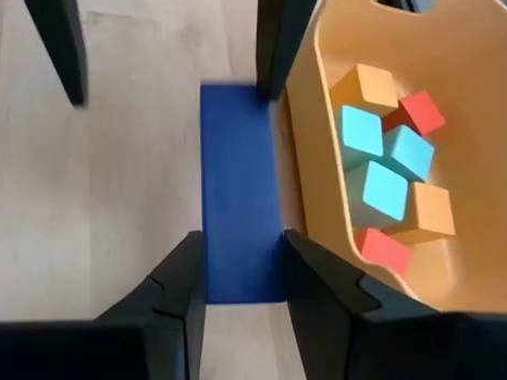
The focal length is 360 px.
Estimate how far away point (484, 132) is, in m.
0.237
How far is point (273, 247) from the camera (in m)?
0.106
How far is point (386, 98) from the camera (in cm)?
23.6
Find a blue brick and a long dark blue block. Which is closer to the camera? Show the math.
Blue brick: pixel (376, 187), depth ≈ 20.7 cm
Long dark blue block: pixel (242, 217), depth ≈ 10.9 cm
Compare the depths: 10.9 < 20.7
Answer: long dark blue block
